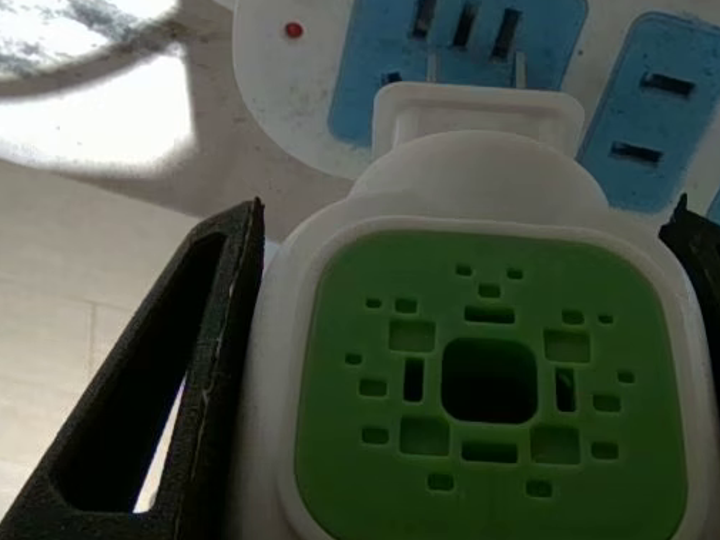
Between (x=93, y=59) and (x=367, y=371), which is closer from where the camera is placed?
(x=367, y=371)

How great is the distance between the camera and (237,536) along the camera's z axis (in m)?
0.079

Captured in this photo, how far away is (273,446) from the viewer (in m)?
0.080

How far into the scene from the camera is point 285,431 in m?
0.081

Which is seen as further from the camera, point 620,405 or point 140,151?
point 140,151

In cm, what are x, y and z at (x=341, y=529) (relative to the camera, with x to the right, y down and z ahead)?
(-0.1, 2.1, 7.5)

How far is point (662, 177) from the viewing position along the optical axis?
0.633 feet

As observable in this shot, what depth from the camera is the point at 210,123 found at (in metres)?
0.213

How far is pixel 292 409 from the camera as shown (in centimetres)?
8.2

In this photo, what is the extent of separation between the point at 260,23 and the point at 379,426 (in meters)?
0.121

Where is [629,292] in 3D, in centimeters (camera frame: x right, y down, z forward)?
(2.6, 0.2, 8.9)

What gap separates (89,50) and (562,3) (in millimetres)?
103

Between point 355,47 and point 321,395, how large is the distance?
115 millimetres

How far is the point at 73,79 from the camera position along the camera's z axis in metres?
0.211

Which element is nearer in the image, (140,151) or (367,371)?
(367,371)

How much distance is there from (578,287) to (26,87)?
16.4cm

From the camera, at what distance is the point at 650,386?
8.3 cm

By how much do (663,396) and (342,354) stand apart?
0.029 meters

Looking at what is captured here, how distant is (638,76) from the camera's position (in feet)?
0.591

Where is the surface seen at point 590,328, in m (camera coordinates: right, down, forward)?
(0.022, 0.005, 0.086)
